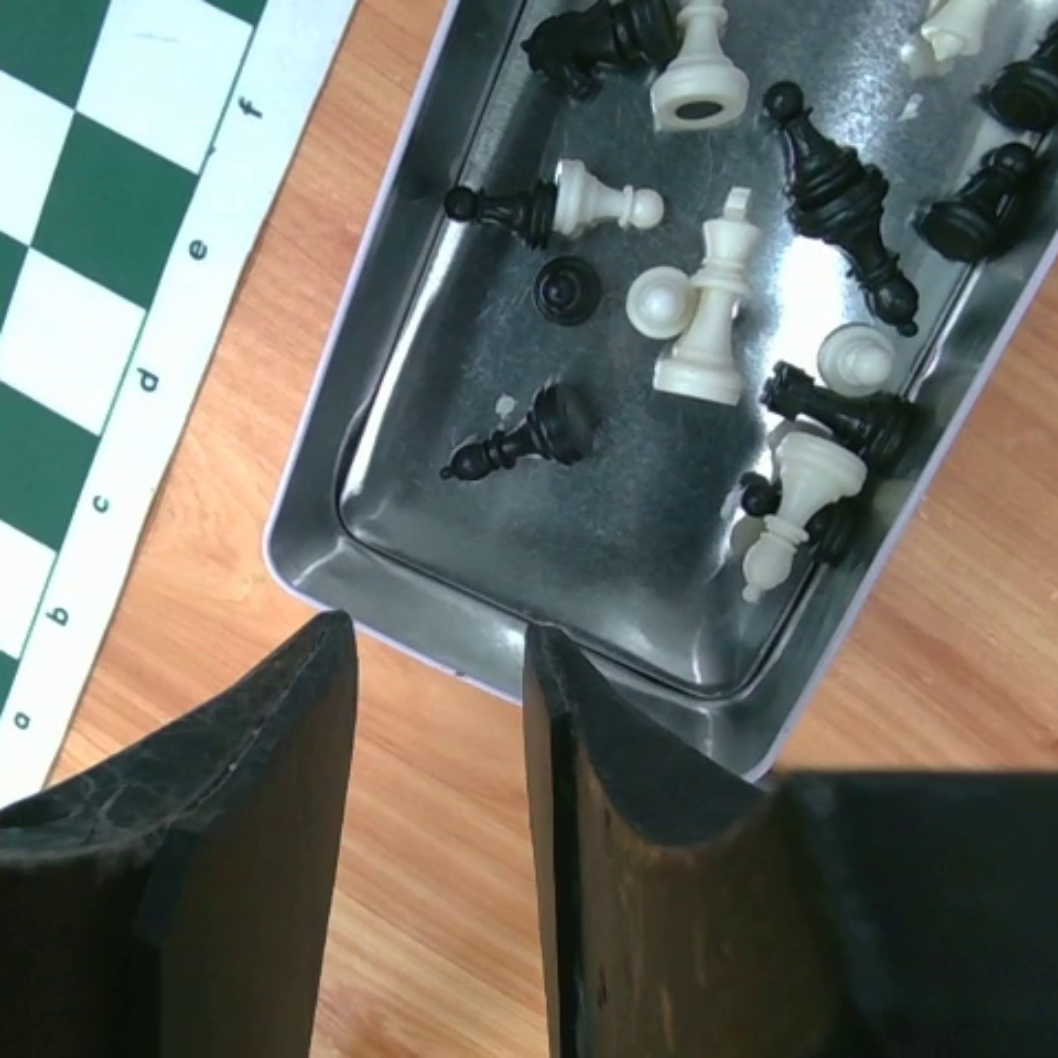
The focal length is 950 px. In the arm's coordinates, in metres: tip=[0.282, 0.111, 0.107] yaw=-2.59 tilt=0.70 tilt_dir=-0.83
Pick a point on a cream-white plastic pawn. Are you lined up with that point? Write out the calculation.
Cream-white plastic pawn: at (823, 472)
Spot straight below the gripper: (514, 528)
Error right in the image ≈ 0.070 m
Error up in the image ≈ 0.017 m
Image right, in the arm's axes = (cos(yaw), sin(yaw)) = (cos(-2.59), sin(-2.59)) = (-0.852, -0.524)
Image up, in the arm's axes = (-sin(yaw), cos(yaw)) = (0.524, -0.852)
Move = error right × image right + error up × image up = 0.070 × (-0.852, -0.524) + 0.017 × (0.524, -0.852) = (-0.051, -0.051) m
Target = tip + move = (0.282, 0.111) + (-0.051, -0.051) = (0.231, 0.060) m
Distance to move = √((-0.051)² + (-0.051)²) = 0.072 m
Lined up (within 0.02 m)? 0.072 ≥ 0.02, so no
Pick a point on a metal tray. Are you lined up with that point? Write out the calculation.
Metal tray: at (583, 549)
Spot straight below the gripper: (514, 528)
Error right in the image ≈ 0.018 m
Error up in the image ≈ -0.005 m
Image right, in the arm's axes = (cos(yaw), sin(yaw)) = (cos(-2.59), sin(-2.59)) = (-0.852, -0.524)
Image up, in the arm's axes = (-sin(yaw), cos(yaw)) = (0.524, -0.852)
Move = error right × image right + error up × image up = 0.018 × (-0.852, -0.524) + (-0.005) × (0.524, -0.852) = (-0.018, -0.005) m
Target = tip + move = (0.282, 0.111) + (-0.018, -0.005) = (0.264, 0.106) m
Distance to move = √((-0.018)² + (-0.005)²) = 0.019 m
Lined up (within 0.02 m)? 0.019 < 0.02, so yes
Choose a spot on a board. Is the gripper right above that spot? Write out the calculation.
Board: at (65, 137)
Spot straight below the gripper: (514, 528)
Error right in the image ≈ -0.114 m
Error up in the image ≈ 0.099 m
Image right, in the arm's axes = (cos(yaw), sin(yaw)) = (cos(-2.59), sin(-2.59)) = (-0.852, -0.524)
Image up, in the arm's axes = (-sin(yaw), cos(yaw)) = (0.524, -0.852)
Move = error right × image right + error up × image up = -0.114 × (-0.852, -0.524) + 0.099 × (0.524, -0.852) = (0.149, -0.025) m
Target = tip + move = (0.282, 0.111) + (0.149, -0.025) = (0.431, 0.086) m
Distance to move = √(0.149² + (-0.025)²) = 0.151 m
Lined up (within 0.02 m)? 0.151 ≥ 0.02, so no
